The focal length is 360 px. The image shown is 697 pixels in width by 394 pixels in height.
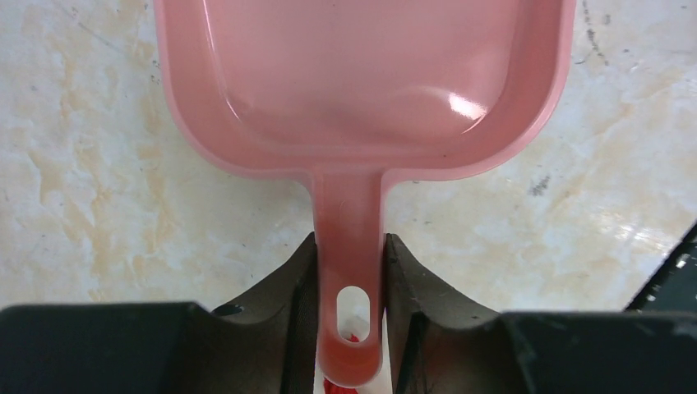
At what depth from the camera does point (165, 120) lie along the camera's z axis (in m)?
0.17

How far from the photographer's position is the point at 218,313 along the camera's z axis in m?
0.07

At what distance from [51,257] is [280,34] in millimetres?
175

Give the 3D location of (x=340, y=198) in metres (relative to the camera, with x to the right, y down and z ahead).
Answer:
(-0.005, 0.000, 0.124)

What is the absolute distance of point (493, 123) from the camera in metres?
0.14

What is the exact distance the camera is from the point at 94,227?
18.6cm

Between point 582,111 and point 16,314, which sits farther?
point 582,111

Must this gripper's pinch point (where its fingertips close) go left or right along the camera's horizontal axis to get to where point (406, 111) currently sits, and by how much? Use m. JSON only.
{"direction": "right", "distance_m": 0.022}

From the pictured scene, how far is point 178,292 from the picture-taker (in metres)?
0.20

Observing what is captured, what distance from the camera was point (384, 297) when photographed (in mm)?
124

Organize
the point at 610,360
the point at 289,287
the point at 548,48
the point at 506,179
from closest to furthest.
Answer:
the point at 610,360 < the point at 289,287 < the point at 548,48 < the point at 506,179

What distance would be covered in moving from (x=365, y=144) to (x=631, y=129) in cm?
12.1

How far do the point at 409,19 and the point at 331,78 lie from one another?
3.9 cm

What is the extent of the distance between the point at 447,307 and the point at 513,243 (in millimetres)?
118

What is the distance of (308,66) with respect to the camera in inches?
5.82

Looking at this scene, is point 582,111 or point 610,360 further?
point 582,111

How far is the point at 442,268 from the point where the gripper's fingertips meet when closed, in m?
0.06

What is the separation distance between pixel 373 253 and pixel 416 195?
55 millimetres

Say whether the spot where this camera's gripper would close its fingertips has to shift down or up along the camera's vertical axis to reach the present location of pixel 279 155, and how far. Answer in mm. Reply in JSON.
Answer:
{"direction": "up", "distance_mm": 36}

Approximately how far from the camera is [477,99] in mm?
145

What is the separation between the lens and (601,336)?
0.03 m

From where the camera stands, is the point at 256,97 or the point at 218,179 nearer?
the point at 256,97

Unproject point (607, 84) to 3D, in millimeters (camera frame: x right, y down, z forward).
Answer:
(111, -49, 154)

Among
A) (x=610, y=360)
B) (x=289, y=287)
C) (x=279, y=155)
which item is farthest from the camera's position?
(x=279, y=155)

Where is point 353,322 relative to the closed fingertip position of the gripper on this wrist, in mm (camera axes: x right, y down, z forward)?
(-1, 50, 48)

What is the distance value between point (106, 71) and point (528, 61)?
0.18m

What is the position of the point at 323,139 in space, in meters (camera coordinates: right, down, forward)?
(-0.013, -0.025, 0.154)
